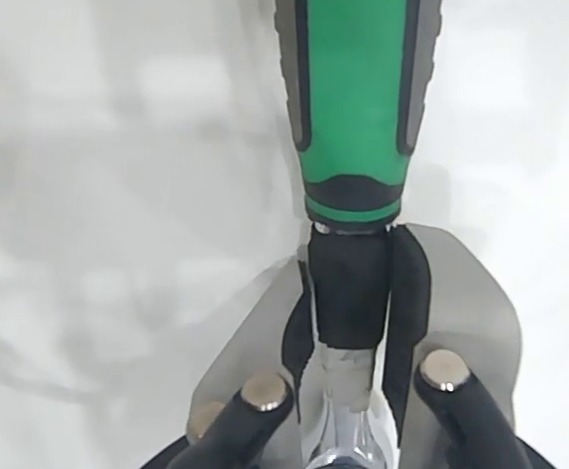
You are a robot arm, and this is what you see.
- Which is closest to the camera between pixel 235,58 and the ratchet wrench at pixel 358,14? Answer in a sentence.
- The ratchet wrench at pixel 358,14 is the nearer one.
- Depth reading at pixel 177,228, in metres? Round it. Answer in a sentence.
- Its depth is about 0.13 meters.
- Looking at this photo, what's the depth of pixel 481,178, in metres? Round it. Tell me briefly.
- Roughly 0.12 meters from the viewpoint.
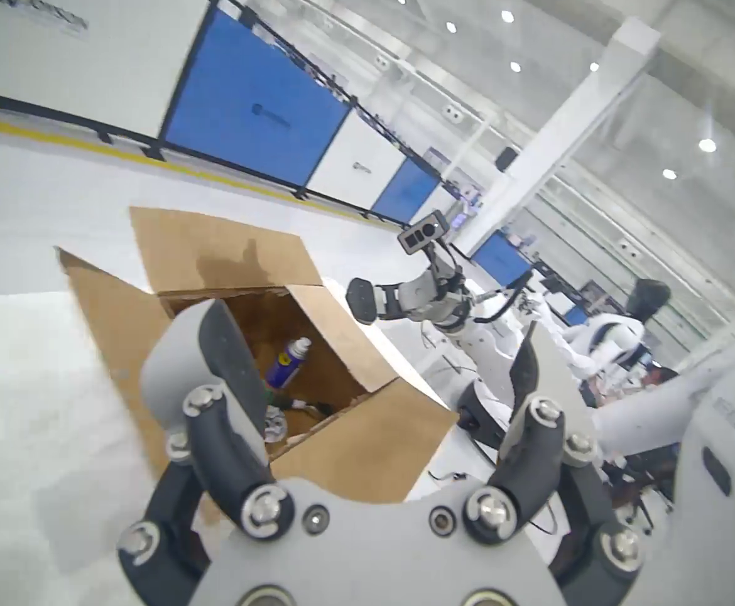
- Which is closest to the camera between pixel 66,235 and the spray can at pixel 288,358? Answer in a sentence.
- The spray can at pixel 288,358 is the nearer one.
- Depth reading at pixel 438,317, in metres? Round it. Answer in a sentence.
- Its depth is about 0.39 meters.
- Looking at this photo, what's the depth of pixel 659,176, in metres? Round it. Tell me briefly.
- Roughly 4.76 meters from the viewpoint.
